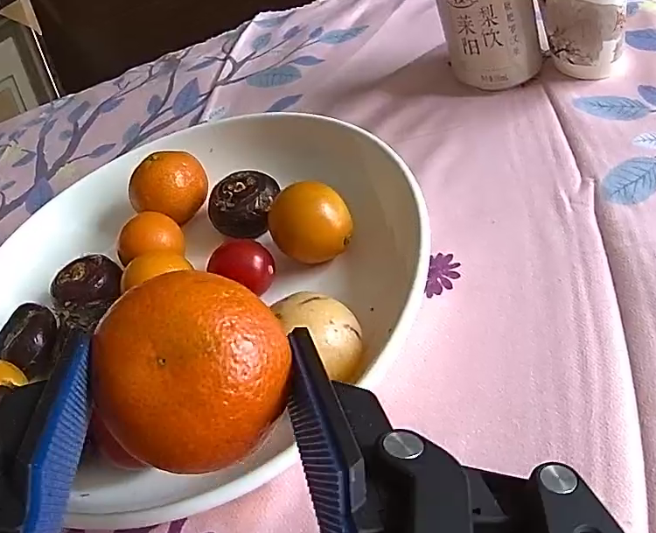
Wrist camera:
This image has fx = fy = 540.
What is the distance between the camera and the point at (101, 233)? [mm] ~320 millimeters
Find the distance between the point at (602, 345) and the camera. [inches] ~7.5 inches
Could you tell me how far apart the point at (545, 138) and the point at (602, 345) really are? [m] ~0.134 meters
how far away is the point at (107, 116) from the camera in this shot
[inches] ~18.2 inches
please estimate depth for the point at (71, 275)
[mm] ~263 millimeters
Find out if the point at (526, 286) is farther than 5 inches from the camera yes
